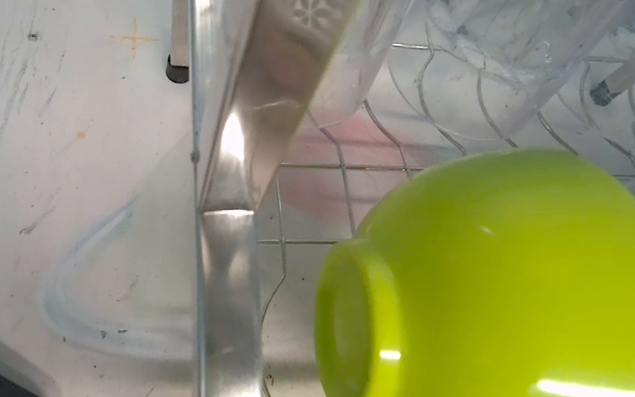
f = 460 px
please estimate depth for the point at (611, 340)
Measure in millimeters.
Estimated at 105 millimeters.
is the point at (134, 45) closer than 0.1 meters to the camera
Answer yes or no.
No
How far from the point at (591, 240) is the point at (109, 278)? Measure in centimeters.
It's about 19.5 centimeters.
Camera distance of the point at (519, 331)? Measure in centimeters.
The camera is 10.7 centimeters from the point at (519, 331).
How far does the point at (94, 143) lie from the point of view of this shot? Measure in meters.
It's roughly 0.246 meters from the lens.
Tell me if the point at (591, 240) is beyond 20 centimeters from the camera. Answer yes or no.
No
